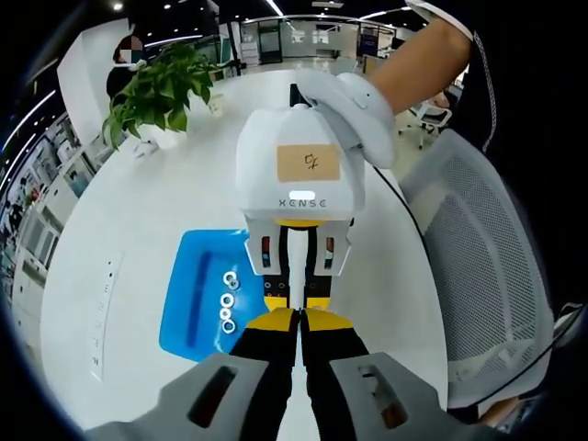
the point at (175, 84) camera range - 307 mm
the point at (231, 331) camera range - 206 mm
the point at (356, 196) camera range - 79 mm
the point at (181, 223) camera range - 318 mm
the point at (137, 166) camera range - 472 mm
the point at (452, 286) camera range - 230 mm
